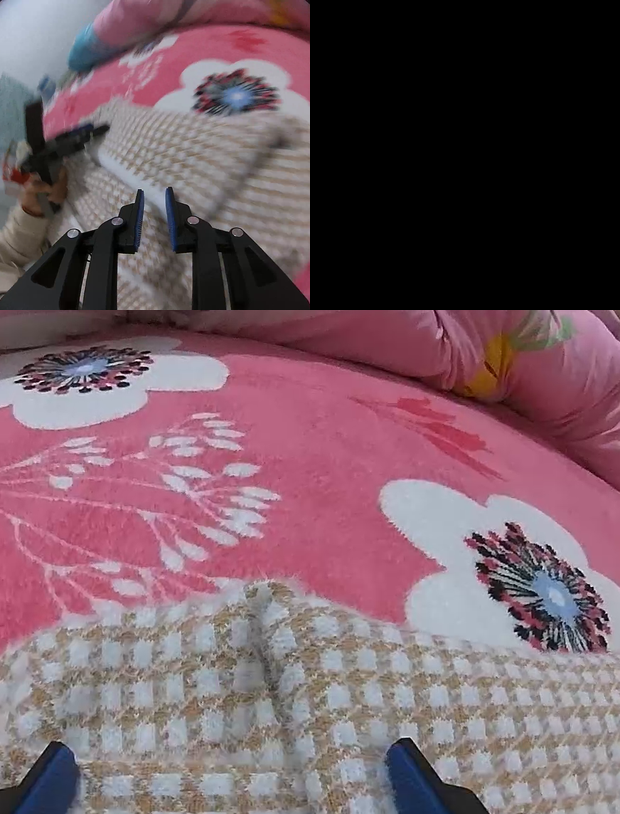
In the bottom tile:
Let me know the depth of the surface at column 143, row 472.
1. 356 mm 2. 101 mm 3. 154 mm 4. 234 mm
4. 234 mm
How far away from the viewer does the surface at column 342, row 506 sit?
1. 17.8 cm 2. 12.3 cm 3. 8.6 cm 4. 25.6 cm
4. 25.6 cm
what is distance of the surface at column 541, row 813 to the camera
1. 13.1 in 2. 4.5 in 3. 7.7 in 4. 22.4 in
2. 4.5 in
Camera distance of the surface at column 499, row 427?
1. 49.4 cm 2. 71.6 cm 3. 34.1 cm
1. 49.4 cm
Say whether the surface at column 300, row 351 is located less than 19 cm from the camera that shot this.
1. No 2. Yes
1. No
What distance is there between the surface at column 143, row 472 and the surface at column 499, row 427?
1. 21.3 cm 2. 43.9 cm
2. 43.9 cm
